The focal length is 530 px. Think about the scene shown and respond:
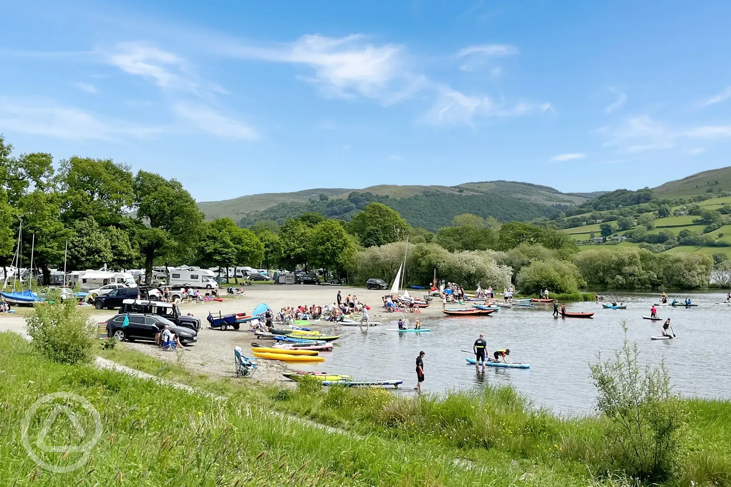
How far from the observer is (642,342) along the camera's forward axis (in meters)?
38.4

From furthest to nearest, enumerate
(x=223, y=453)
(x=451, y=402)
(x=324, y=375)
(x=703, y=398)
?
(x=324, y=375) > (x=703, y=398) > (x=451, y=402) > (x=223, y=453)

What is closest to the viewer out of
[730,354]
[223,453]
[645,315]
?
[223,453]

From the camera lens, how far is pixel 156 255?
69450 mm

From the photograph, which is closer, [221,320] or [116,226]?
[221,320]

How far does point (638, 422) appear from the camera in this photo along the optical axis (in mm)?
10294

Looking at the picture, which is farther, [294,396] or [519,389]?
[519,389]

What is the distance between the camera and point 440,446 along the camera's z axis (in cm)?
1109

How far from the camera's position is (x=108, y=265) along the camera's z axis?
5929 centimetres

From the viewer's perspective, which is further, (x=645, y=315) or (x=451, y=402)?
(x=645, y=315)

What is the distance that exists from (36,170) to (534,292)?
6548 centimetres

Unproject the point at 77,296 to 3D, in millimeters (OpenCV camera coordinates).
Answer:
(-24529, 4521, 45417)

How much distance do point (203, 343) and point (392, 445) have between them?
24.4 metres

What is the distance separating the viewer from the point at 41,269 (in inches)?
2397

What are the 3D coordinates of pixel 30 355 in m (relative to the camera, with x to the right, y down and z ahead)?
(-10.50, 3.51, 16.74)

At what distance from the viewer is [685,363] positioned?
3016 cm

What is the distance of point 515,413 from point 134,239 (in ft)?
187

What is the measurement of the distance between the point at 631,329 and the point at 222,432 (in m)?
47.3

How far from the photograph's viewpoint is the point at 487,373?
26.6 meters

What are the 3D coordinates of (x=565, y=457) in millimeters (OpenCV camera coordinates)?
(4245, 4540, 11302)

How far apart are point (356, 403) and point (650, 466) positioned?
7.28 m

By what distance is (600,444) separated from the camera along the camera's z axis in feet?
37.8

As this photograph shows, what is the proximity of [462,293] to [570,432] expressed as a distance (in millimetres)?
56283
